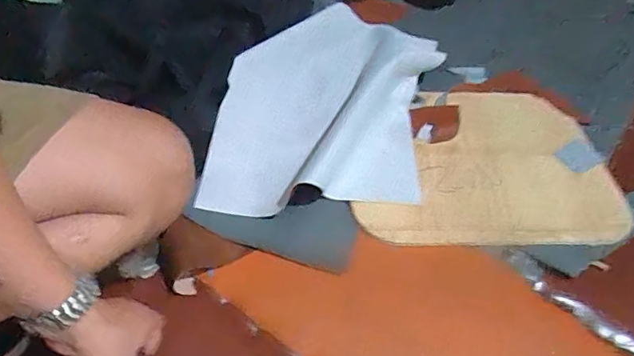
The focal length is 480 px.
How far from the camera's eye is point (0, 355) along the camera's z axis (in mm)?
512

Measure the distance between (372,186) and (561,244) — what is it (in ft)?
0.89

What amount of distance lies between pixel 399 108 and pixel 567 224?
30.7cm

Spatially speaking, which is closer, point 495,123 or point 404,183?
point 404,183

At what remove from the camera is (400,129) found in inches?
31.79

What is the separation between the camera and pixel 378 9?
111.6 cm

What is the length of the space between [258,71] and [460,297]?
1.495 ft

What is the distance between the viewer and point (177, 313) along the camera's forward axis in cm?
57.7

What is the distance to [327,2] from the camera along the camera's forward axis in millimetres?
983

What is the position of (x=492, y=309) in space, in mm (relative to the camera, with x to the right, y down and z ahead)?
(218, 164, 617)

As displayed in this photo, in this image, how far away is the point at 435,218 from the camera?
69.5cm

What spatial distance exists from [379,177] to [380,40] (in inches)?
15.62

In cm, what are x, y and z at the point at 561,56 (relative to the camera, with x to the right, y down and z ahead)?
(66.9, -33.3, 135.3)

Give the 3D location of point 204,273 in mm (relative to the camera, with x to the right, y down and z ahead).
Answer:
(-145, 122, 618)

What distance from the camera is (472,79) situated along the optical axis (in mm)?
961

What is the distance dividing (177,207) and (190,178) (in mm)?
35

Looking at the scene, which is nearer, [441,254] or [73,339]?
[73,339]

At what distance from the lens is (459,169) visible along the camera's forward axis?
2.510 ft

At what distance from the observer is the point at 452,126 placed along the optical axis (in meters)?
0.81

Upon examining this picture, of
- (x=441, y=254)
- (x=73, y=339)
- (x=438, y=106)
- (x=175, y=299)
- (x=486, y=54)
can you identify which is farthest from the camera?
(x=486, y=54)

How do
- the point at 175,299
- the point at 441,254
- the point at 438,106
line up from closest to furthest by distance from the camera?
the point at 175,299
the point at 441,254
the point at 438,106

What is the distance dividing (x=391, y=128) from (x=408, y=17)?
472 mm

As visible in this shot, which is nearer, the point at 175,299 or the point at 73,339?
the point at 73,339
